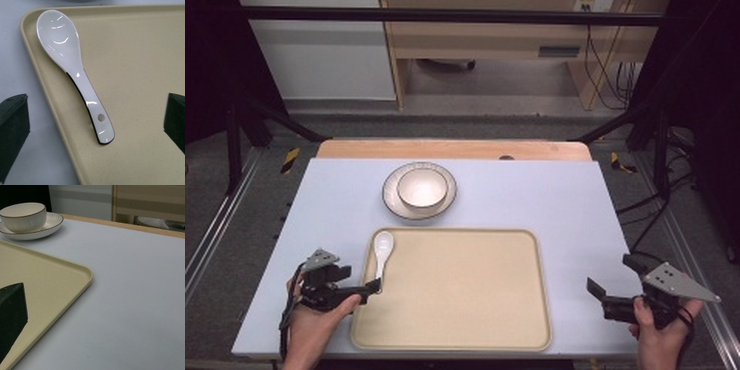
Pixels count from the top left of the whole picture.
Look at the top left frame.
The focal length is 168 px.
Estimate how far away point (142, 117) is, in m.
0.158
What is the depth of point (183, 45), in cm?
24.5
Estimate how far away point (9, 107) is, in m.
0.078
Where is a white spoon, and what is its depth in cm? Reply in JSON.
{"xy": [74, 69], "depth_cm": 15.8}
